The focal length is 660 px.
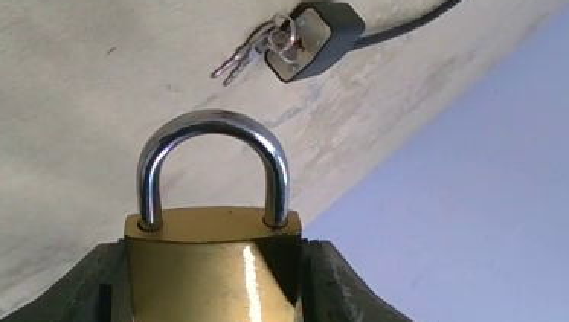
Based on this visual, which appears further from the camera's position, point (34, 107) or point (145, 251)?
point (34, 107)

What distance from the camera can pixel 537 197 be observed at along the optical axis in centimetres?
71.3

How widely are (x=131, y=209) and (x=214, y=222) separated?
186 mm

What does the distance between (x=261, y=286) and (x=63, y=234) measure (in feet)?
0.561

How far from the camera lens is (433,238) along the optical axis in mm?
713

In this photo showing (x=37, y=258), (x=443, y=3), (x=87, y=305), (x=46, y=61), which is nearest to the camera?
(x=87, y=305)

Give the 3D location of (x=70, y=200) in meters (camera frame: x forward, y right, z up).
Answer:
(0.263, -0.087, -0.016)

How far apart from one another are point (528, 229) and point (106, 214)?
0.532 meters

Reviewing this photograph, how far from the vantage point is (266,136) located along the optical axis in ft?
0.414

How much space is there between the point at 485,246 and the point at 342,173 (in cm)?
20.3

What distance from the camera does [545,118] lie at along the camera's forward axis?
2.401ft

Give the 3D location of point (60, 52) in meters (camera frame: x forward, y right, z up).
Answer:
(0.182, -0.064, 0.031)

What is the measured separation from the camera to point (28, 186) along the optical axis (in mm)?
230

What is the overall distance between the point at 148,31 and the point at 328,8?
90mm

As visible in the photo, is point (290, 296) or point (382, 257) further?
point (382, 257)

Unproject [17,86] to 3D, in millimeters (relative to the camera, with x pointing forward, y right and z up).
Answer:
(180, -75, 21)

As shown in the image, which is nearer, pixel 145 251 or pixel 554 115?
pixel 145 251

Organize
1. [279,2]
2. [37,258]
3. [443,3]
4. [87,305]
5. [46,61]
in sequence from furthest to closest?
[443,3], [37,258], [279,2], [46,61], [87,305]

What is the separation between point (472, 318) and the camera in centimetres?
69.1

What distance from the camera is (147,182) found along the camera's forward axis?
5.16 inches

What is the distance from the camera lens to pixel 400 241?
71.7 centimetres

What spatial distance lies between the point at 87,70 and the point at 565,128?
25.31 inches

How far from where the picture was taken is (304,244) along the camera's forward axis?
140 mm
